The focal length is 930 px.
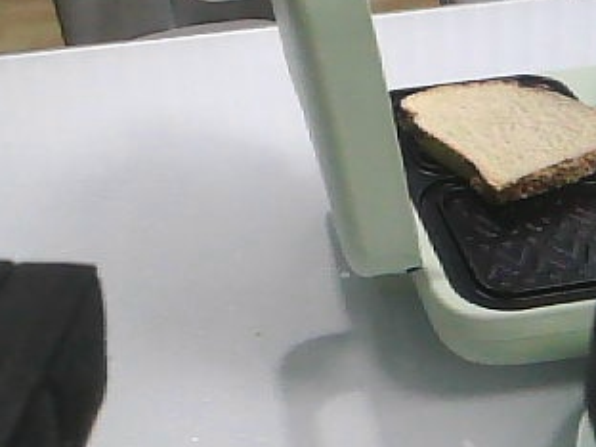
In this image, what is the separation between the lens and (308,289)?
0.56 metres

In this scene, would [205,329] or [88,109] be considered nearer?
[205,329]

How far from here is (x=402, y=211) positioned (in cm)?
39.0

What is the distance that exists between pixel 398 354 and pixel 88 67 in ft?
1.59

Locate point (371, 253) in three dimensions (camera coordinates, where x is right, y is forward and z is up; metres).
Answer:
(0.031, 0.402, -0.013)

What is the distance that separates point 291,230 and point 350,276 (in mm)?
65

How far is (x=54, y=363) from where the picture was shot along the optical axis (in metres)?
0.09

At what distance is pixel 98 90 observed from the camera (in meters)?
0.82

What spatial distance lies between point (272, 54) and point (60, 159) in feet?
0.77

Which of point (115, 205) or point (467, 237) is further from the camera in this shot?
point (115, 205)

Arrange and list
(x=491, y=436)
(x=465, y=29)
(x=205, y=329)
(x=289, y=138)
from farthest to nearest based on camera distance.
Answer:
(x=465, y=29), (x=289, y=138), (x=205, y=329), (x=491, y=436)

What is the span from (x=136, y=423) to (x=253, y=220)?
0.18m

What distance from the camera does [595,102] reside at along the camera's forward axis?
23.60 inches

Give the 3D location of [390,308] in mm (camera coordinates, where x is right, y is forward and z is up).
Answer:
(52, 534, -47)

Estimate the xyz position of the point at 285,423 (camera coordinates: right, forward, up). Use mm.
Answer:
(-5, 471, -96)

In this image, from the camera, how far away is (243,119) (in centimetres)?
75.2

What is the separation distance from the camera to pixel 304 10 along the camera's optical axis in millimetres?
337

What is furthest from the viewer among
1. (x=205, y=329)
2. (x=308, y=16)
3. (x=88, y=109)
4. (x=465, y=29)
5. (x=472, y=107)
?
(x=465, y=29)

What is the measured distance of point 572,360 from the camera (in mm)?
476

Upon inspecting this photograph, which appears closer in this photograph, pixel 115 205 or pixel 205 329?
pixel 205 329

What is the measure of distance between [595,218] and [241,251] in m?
0.22

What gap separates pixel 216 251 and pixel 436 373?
0.574 ft

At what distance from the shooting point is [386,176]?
37.9cm
